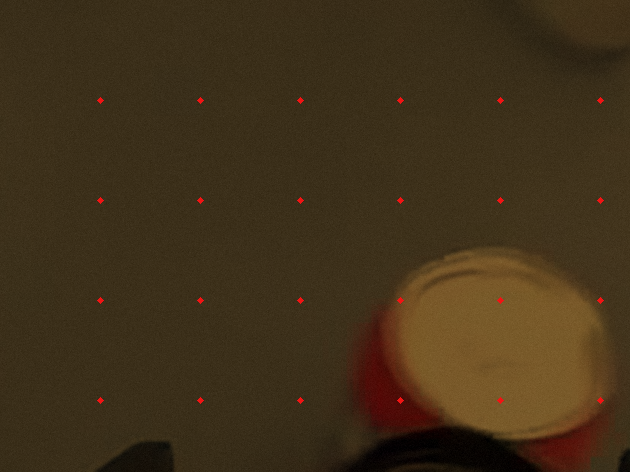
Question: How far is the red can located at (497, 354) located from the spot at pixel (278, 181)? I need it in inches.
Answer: 8.1

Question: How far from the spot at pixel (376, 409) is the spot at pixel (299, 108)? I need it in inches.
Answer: 9.5

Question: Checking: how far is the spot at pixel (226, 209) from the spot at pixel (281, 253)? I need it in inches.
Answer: 1.2

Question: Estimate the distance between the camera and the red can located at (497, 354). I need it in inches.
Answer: 9.5

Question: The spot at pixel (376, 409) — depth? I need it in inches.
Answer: 9.5

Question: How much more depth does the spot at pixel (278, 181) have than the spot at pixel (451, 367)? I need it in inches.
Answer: 7.6

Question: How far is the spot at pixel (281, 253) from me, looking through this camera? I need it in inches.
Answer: 16.0

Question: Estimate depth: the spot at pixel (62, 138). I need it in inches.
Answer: 16.8

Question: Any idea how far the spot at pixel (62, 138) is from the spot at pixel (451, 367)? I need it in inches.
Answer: 9.8

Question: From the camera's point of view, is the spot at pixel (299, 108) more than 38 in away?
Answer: nope

